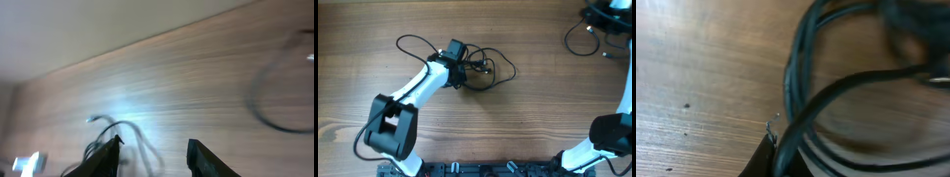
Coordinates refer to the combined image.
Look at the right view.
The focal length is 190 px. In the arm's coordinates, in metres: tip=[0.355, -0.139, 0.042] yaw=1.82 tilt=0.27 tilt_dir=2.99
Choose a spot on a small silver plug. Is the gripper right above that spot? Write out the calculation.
Small silver plug: at (944, 80)
Going straight down, the gripper lands at: (771, 107)
Error right in the image ≈ 0.139 m
Error up in the image ≈ 0.020 m
Image right, in the arm's axes = (cos(yaw), sin(yaw)) = (cos(1.82), sin(1.82)) = (-0.247, 0.969)
Image up, in the arm's axes = (-sin(yaw), cos(yaw)) = (-0.969, -0.247)
Move = error right × image right + error up × image up = 0.139 × (-0.247, 0.969) + 0.020 × (-0.969, -0.247) = (-0.054, 0.130) m
Goal = tip + move = (0.355, -0.139) + (-0.054, 0.130) = (0.301, -0.009) m
Distance to move = √((-0.054)² + 0.130²) = 0.141 m
Lined up (within 0.02 m)? 0.141 ≥ 0.02, so no
